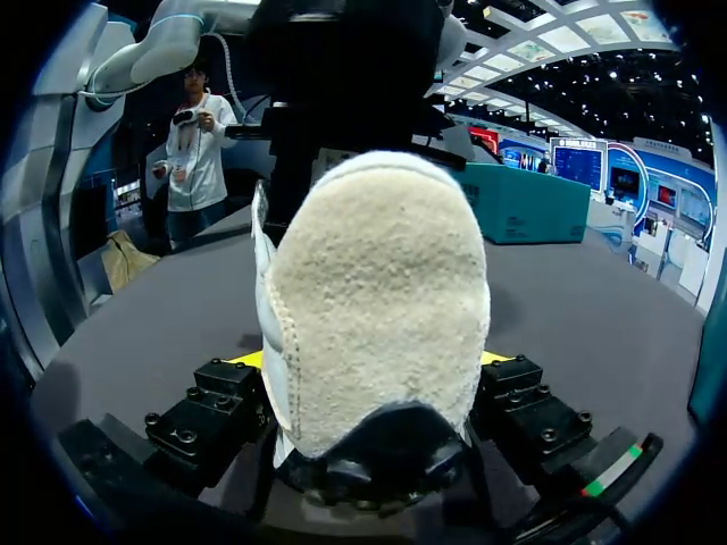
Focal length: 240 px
Is pixel [228, 233] at less than 70 centimetres from the camera?
A: No B: Yes
Answer:
B
What's the camera depth reading for pixel [167, 292]?
A: 10 centimetres B: 22 centimetres C: 5 centimetres D: 2 centimetres
Answer:
B
How far is pixel [228, 233] away from pixel [285, 319]?
A: 50 centimetres B: 23 centimetres C: 11 centimetres
Answer:
A
Say which is nearer to the lens: pixel [285, 319] or pixel [503, 207].
A: pixel [503, 207] B: pixel [285, 319]
Answer:
B
From where this photo was taken, how far away is pixel [209, 366]?
A: 3 centimetres B: 7 centimetres C: 4 centimetres
Answer:
B
What's the camera depth reading for pixel [232, 207]?
A: 226 centimetres B: 134 centimetres C: 381 centimetres D: 79 centimetres
Answer:
A
does the camera sit more than 670 centimetres from pixel [454, 90]
A: Yes B: No
Answer:
B
need distance pixel [232, 207] to pixel [503, 207]
A: 151 centimetres B: 259 centimetres
Answer:
B
